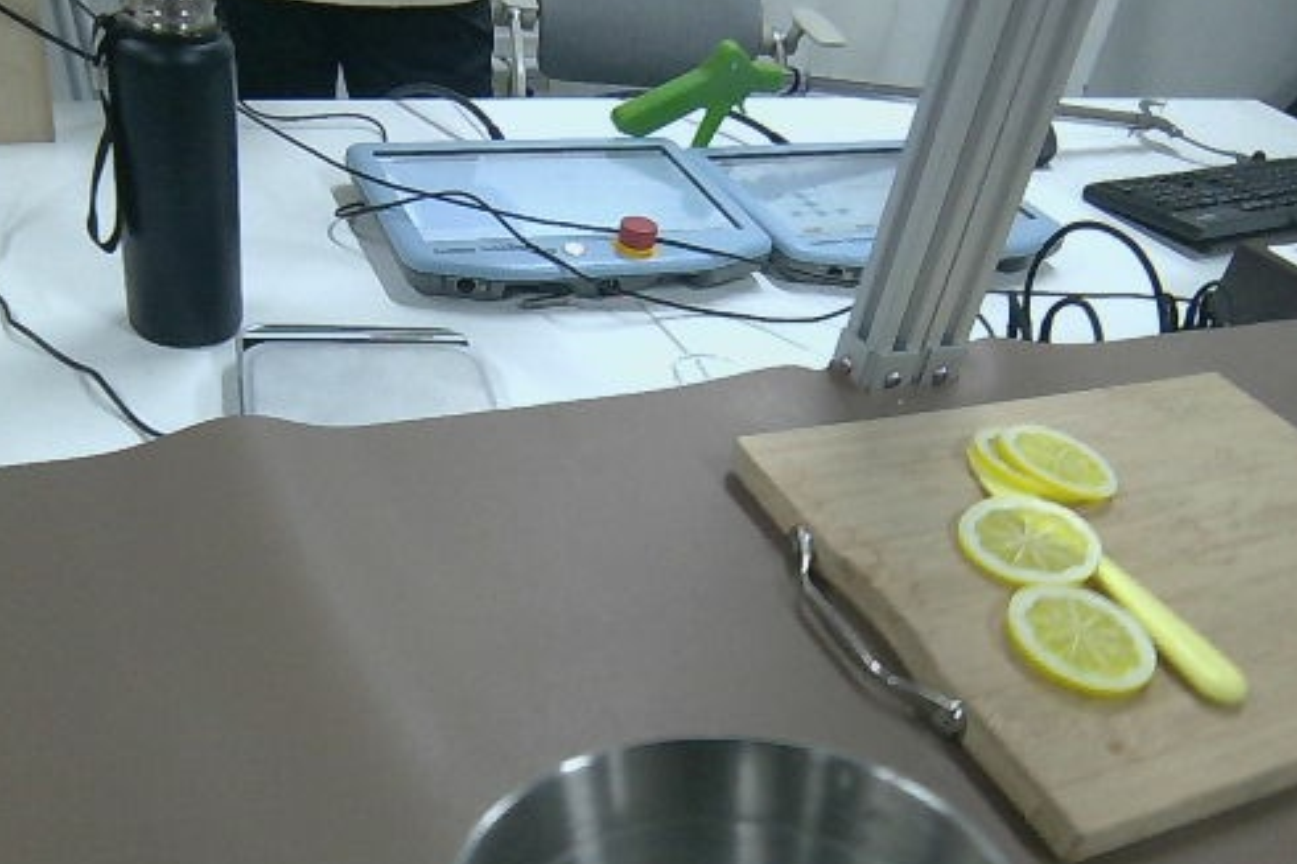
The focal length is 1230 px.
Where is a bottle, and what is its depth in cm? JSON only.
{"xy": [165, 43], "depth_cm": 67.5}
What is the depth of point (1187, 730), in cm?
45.6
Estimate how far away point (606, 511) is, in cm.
53.4
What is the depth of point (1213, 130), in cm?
153.2
